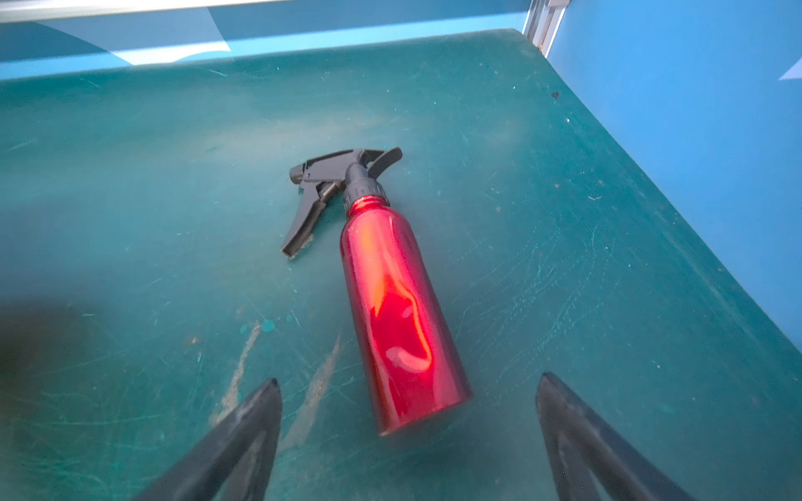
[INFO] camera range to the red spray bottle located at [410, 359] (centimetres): 12.9
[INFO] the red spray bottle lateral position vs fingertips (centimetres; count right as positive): +0.6
